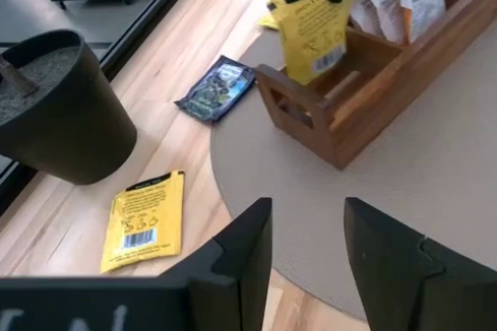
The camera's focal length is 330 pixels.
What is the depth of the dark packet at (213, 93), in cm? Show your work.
True size ≈ 7.0 cm
Endpoints: (193, 115), (242, 65)
Apparent size = √((242 − 193)² + (115 − 65)²) = 70 px
Depth = focal length × true size ÷ apparent size = 330 × 7.0 ÷ 70 = 33.0 cm
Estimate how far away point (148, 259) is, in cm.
24.2
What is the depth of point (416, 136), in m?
0.241
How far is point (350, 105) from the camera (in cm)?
21.0
